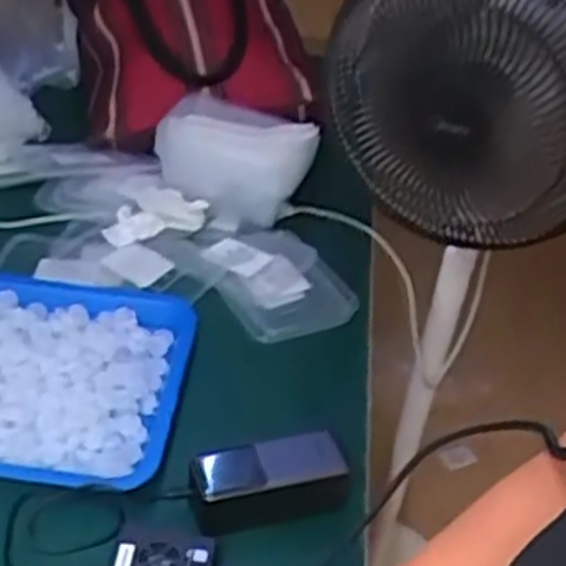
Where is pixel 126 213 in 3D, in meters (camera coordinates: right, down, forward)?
(-0.172, -0.076, 1.018)

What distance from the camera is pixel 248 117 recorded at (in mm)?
1000

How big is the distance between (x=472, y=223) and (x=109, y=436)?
0.40 metres

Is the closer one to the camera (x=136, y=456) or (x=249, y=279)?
(x=136, y=456)

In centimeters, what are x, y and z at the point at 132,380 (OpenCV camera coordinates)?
(-14.0, 9.0, 85.3)

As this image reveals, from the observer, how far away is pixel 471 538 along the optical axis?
16.06 inches

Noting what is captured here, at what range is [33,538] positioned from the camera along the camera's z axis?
71.8 cm

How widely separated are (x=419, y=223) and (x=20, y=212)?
16.80 inches

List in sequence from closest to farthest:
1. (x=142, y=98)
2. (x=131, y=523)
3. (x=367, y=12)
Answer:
(x=131, y=523)
(x=367, y=12)
(x=142, y=98)

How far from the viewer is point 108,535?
0.74 metres

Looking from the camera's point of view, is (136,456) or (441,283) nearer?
(136,456)

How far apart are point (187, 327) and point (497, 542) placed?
1.848 feet

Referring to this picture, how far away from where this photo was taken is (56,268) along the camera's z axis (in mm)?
950

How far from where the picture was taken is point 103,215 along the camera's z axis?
1.03 m

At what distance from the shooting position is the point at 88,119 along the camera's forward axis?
1.18m

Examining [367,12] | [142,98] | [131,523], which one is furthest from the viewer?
[142,98]

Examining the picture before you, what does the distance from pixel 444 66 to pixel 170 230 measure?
333 millimetres

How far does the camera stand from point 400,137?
0.91m

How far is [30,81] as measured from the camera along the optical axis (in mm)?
1132

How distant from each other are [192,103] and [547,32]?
374 mm

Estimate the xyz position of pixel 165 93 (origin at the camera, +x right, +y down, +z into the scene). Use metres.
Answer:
(-0.133, -0.213, 1.062)

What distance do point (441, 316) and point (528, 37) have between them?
36.6 centimetres

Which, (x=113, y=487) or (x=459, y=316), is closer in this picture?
(x=113, y=487)
